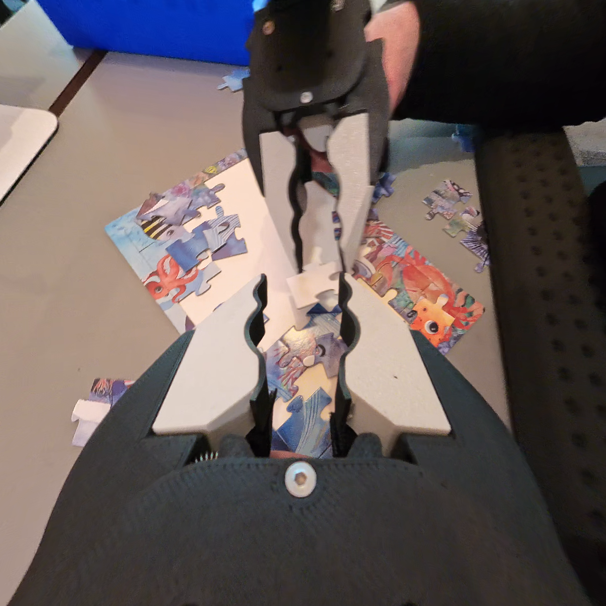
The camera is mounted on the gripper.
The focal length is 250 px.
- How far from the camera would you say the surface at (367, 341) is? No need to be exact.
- 9 centimetres
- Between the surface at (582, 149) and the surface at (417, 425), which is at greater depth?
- The surface at (582, 149)
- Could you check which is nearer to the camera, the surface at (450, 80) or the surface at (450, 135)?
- The surface at (450, 80)
